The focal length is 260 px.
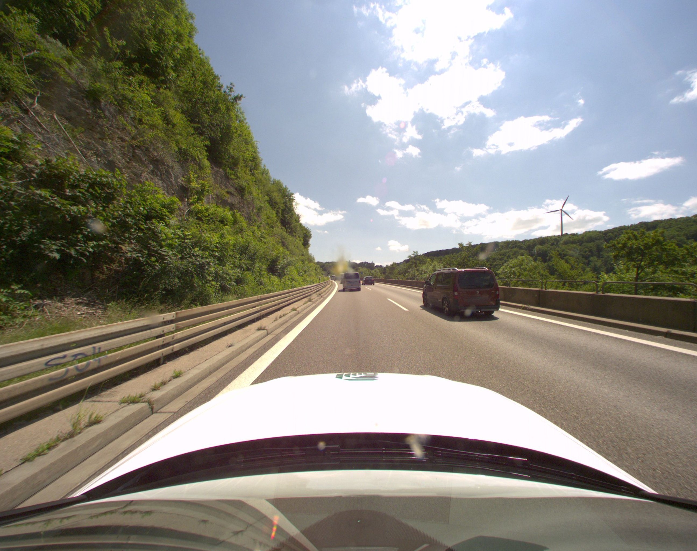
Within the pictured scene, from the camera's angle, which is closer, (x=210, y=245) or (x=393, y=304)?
(x=210, y=245)

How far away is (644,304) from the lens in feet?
23.2

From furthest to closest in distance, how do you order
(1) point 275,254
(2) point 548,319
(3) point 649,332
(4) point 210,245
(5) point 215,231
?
(1) point 275,254 > (5) point 215,231 > (4) point 210,245 > (2) point 548,319 > (3) point 649,332

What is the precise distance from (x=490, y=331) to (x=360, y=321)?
3841 mm

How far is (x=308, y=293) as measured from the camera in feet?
58.7

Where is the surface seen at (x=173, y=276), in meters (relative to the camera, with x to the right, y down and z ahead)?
(-5.32, 0.08, 7.72)

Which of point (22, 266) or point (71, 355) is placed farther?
point (22, 266)

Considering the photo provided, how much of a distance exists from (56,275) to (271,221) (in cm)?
1970

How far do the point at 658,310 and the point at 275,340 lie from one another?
983cm

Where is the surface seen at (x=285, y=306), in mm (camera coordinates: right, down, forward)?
(-3119, 1467, 12013)

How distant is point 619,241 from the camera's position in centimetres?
1340

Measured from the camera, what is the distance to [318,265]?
64647 millimetres

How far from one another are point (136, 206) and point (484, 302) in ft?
37.0

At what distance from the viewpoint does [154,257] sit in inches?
317

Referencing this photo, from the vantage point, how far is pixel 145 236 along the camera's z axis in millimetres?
7891

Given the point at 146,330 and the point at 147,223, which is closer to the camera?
the point at 146,330

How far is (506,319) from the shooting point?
878 cm

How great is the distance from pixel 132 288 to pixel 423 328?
28.1ft

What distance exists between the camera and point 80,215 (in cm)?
602

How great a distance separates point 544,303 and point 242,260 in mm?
12897

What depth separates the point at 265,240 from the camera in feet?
57.8

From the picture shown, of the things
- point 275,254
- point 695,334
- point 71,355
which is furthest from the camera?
point 275,254

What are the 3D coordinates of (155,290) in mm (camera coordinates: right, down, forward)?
(-5893, 491, 7774)
